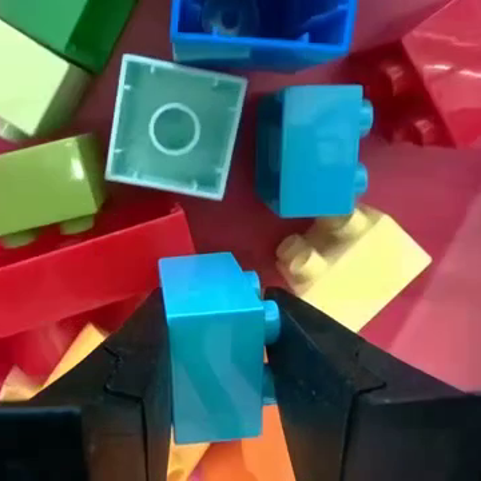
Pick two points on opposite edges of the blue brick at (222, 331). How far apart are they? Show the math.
Real span: about 4.1 cm
Opposite edges: (215, 254), (232, 440)
Apparent span = sqrt((232 - 215)^2 + (440 - 254)^2) = 187 px
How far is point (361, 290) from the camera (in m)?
0.112
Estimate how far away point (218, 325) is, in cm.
8.3
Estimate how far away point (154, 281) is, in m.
0.110
